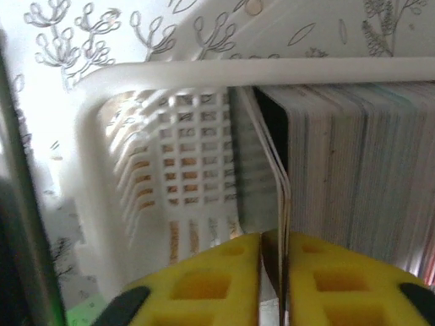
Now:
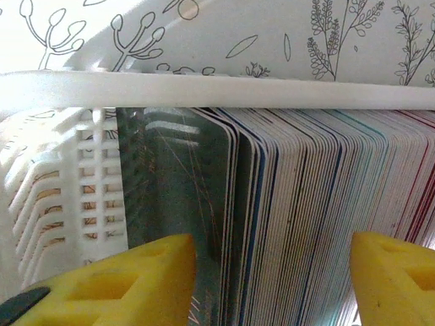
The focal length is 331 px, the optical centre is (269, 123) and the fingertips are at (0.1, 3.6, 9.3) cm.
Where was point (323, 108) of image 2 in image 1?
[357, 82]
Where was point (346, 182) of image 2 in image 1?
[377, 147]
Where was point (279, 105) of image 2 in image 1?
[315, 81]
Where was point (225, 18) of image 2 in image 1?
[284, 10]
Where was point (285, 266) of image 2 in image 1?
[327, 220]
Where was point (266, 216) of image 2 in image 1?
[303, 176]
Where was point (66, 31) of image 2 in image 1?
[162, 34]
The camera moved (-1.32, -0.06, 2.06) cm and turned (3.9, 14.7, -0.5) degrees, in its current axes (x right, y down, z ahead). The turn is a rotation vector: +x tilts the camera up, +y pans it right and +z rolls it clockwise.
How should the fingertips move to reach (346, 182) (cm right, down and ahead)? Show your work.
Same point in image 1: (377, 147)
Lens distortion: small
Corrected for the turn = (377, 147) rotated by (-3.9, -14.7, 0.5) degrees = (289, 169)
Disparity in x = 289 - 346 = -57 px
Pixels from centre = 289 - 269 = 20 px
Depth = (focal length * move right - pixels from centre * move ahead) / disparity = (331 * (-1.32) - 20 * 2.06) / (-57) = (-436.92 - 41.2) / (-57) = -478.12 / (-57) = 8.4 cm
Right of the camera = (x - centre x) * depth / focal length = (346 - 269) * 8.4 / 331 = 2.0 cm
Down from the camera = (y - centre y) * depth / focal length = (182 - 123) * 8.4 / 331 = 1.5 cm
Offset = (right, down, depth) - fingertips = (2.0, 1.5, 8.4) - (0.1, 3.6, 9.3) = (1.9, -2.1, -0.9) cm
Between the fingers? no
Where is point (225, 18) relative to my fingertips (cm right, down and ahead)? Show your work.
Same point in image 1: (284, 10)
Lens distortion: small
Corrected for the turn = (284, 10) rotated by (-3.9, -14.7, 0.5) degrees = (199, 32)
Disparity in x = 199 - 225 = -26 px
Pixels from centre = 199 - 269 = -70 px
Depth = (focal length * move right - pixels from centre * move ahead) / disparity = (331 * (-1.32) - (-70) * 2.06) / (-26) = (-436.92 - (-144.2)) / (-26) = -292.72 / (-26) = 11.3 cm
Right of the camera = (x - centre x) * depth / focal length = (225 - 269) * 11.3 / 331 = -1.5 cm
Down from the camera = (y - centre y) * depth / focal length = (18 - 123) * 11.3 / 331 = -3.6 cm
Offset = (right, down, depth) - fingertips = (-1.5, -3.6, 11.3) - (0.1, 3.6, 9.3) = (-1.6, -7.2, 2.0) cm
Between the fingers? no
